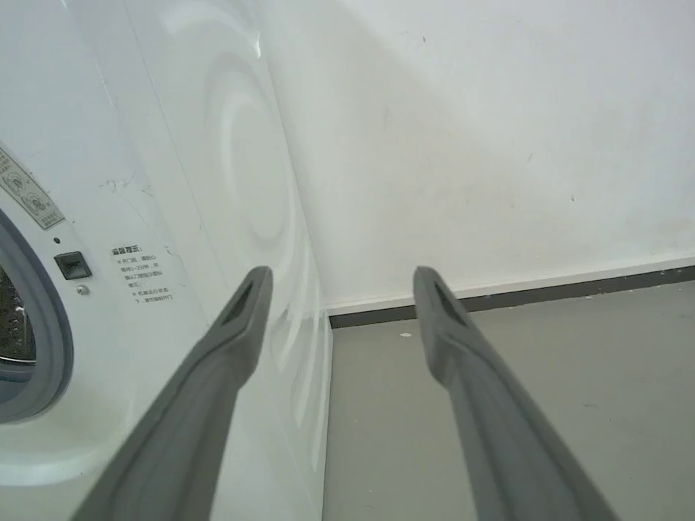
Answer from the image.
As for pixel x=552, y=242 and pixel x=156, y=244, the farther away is pixel x=552, y=242.
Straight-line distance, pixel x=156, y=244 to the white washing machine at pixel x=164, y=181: 4.4 centimetres.
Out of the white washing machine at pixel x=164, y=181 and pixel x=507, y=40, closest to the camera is the white washing machine at pixel x=164, y=181.
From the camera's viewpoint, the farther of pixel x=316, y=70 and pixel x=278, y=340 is pixel x=316, y=70.
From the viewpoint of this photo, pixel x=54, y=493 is 38.8 centimetres away.
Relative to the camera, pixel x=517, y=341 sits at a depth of 77.6 centimetres.
